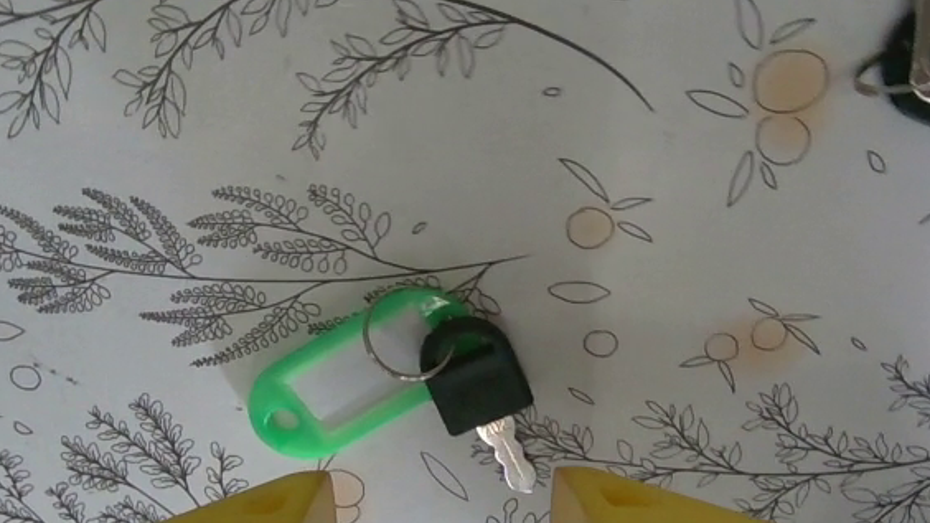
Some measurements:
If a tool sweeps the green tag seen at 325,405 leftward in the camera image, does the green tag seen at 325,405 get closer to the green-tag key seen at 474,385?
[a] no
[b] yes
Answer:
a
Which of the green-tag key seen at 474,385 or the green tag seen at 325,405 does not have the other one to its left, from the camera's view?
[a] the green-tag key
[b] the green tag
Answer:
b
